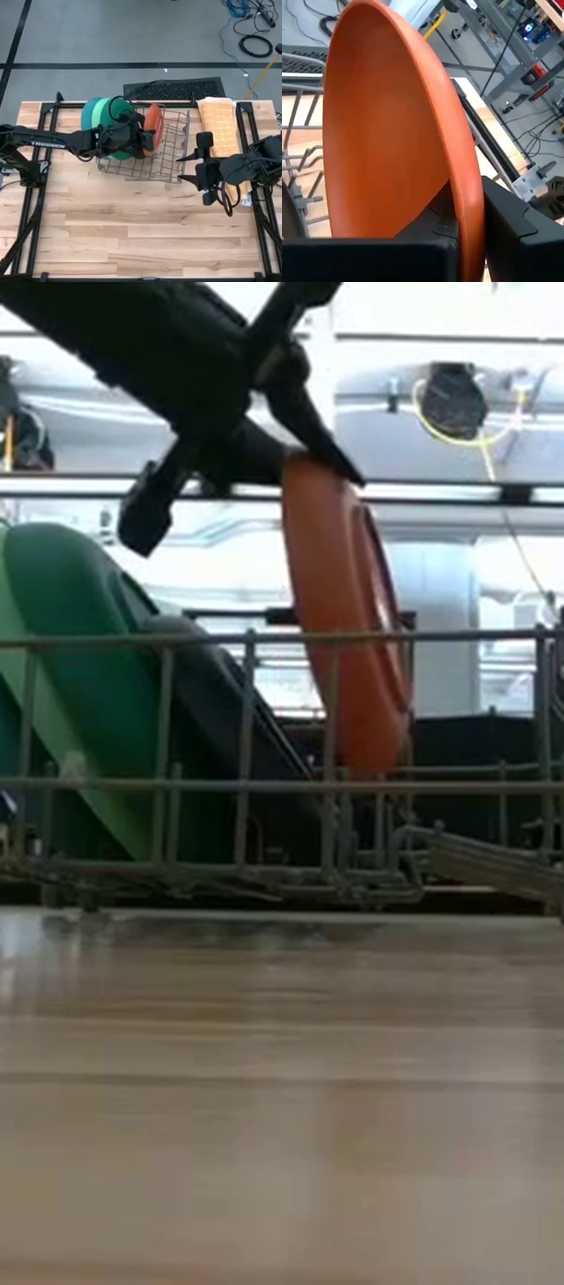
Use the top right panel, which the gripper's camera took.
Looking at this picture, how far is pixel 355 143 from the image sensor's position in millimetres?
194

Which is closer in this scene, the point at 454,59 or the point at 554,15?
the point at 554,15

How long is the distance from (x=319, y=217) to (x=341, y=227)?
12.3 centimetres

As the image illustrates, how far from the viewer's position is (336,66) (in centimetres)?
17.5

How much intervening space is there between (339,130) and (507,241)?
0.162 metres

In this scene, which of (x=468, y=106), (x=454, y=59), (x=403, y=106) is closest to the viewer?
(x=403, y=106)

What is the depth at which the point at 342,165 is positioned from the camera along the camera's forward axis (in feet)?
0.656

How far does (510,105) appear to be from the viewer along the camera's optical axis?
273.4 centimetres

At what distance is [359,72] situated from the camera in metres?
0.171

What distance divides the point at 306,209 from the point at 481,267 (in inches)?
10.58

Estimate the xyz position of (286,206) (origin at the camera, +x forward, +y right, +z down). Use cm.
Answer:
(22.9, -11.8, 5.7)

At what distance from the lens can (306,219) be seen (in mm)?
291

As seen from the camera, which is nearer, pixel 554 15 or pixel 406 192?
pixel 406 192

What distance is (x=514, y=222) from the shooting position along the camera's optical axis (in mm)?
62

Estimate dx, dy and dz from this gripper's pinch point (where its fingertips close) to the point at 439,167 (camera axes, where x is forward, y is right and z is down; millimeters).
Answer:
(19, -11, -7)

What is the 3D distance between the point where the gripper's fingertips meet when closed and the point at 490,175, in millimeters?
414

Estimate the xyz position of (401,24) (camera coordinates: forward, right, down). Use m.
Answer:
(0.091, -0.007, -0.042)

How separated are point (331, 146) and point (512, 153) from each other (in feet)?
1.858

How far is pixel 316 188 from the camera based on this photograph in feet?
1.027

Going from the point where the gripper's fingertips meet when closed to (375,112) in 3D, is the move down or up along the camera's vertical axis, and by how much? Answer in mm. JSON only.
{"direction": "up", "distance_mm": 39}

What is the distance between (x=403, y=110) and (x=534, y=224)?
10.7 cm

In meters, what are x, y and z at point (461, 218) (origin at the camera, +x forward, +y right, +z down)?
(0.067, 0.010, 0.021)

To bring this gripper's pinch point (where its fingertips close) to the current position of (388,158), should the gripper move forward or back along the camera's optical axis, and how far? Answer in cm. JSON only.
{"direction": "forward", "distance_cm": 6.4}

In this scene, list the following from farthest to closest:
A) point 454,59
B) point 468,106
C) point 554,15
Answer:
point 454,59, point 554,15, point 468,106

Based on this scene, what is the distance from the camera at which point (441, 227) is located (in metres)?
0.062

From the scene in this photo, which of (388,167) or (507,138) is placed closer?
(388,167)

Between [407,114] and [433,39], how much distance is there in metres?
2.952
